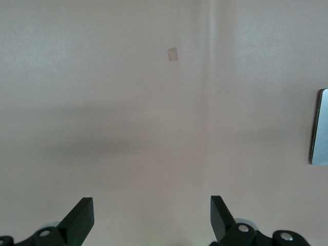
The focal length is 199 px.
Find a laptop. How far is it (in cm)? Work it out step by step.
Location: (320, 128)
Edge pixels: (318, 93), (318, 165)
Span in pixels = 165 − 93 = 72 px
Real span ≈ 20.4 cm
Distance from the camera = focal length × real span ÷ span in pixels = 199 × 20.4 ÷ 72 = 56.4 cm
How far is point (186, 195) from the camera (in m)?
0.582
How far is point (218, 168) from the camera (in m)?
0.561
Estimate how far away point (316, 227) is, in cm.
61.4
